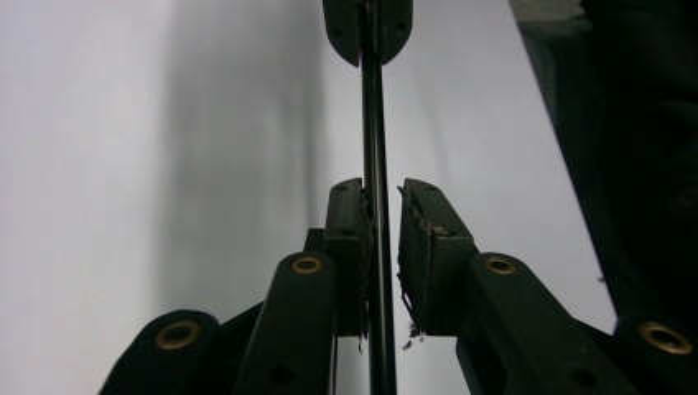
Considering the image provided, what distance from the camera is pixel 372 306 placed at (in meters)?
0.08

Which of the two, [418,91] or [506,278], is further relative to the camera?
[418,91]

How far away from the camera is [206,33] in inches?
8.66

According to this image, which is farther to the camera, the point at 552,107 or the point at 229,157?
the point at 552,107

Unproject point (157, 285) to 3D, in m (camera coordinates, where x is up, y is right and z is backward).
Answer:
(-0.042, -0.092, -0.170)

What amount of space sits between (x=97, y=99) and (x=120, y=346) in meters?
0.14

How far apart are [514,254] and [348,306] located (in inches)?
4.62

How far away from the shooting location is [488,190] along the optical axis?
0.18m

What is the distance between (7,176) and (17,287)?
2.51 inches

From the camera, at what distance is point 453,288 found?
7.7 centimetres

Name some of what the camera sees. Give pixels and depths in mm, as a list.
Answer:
- thin black rod [376,155]: 93 mm

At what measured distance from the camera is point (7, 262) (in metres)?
0.18

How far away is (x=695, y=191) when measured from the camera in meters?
0.16

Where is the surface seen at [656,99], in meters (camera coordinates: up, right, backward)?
(0.052, 0.160, -0.185)

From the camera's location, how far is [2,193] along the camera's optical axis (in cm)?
19.1

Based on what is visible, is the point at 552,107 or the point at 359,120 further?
the point at 552,107

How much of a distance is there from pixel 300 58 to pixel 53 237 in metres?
0.16

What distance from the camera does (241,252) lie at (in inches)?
6.84
